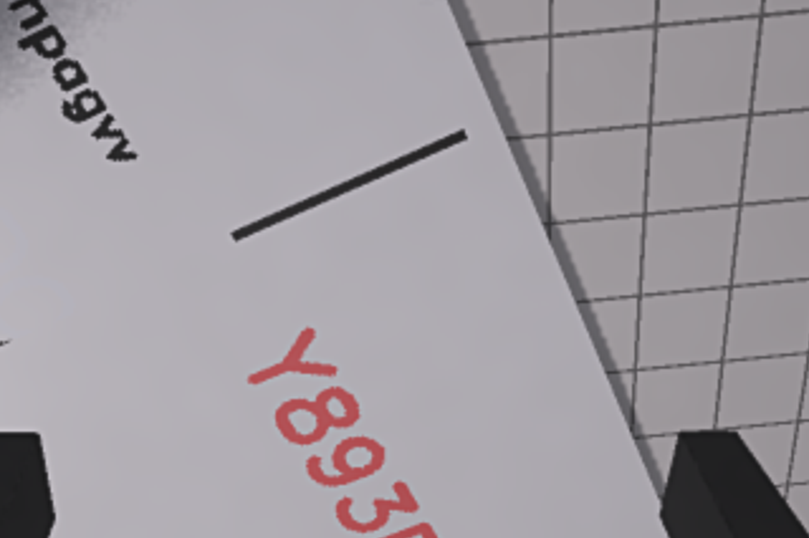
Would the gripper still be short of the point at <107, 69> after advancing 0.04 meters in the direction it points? Yes.
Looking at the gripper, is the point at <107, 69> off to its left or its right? Left.
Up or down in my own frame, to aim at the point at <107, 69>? Up.
